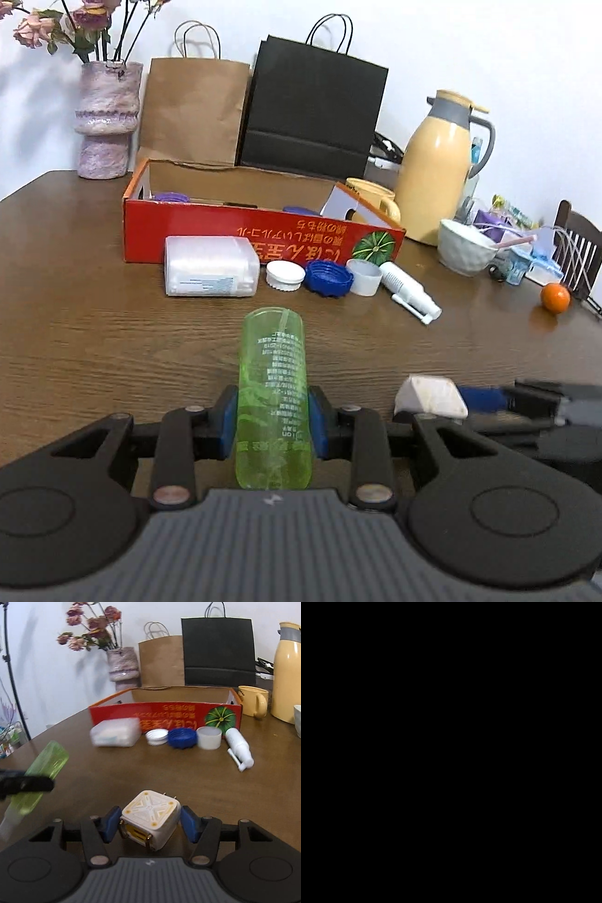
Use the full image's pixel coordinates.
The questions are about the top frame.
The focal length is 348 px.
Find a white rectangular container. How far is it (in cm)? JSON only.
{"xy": [209, 265], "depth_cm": 29.7}
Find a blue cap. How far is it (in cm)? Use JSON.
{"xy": [328, 276], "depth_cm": 36.4}
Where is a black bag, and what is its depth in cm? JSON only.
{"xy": [313, 121], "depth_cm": 59.0}
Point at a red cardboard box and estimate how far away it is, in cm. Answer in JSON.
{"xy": [230, 232], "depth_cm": 34.6}
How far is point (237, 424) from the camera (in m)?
0.13
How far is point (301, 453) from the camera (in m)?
0.12
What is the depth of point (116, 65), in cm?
45.3
